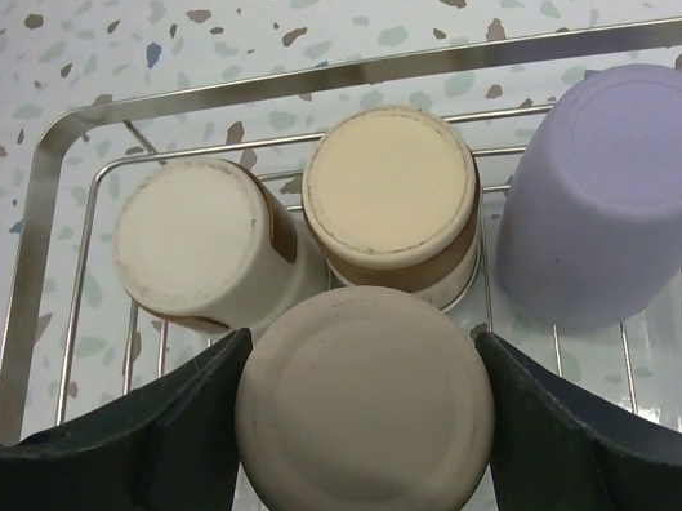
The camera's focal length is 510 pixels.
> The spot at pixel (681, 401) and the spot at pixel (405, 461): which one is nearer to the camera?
The spot at pixel (405, 461)
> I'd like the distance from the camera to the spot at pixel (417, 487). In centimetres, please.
10.5 centimeters
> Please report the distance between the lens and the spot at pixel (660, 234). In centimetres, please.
13.9 centimeters
